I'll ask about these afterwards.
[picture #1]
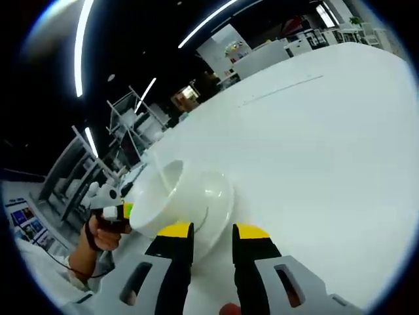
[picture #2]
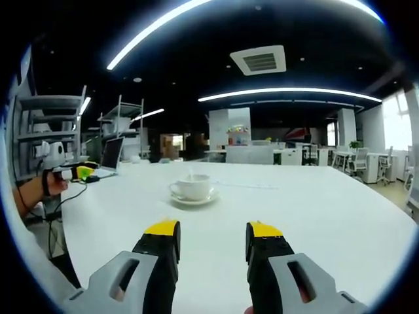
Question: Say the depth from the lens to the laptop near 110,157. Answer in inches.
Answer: 31.7 inches

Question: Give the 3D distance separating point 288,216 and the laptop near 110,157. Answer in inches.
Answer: 42.4 inches

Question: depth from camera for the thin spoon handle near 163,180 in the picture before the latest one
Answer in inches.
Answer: 7.0 inches

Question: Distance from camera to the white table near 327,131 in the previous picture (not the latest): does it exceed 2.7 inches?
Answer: yes

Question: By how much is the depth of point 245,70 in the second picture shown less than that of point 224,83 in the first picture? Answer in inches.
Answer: 41.8 inches

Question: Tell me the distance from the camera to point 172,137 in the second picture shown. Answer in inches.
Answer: 214.0 inches

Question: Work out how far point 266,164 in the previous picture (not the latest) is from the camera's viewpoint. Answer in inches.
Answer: 6.6 inches

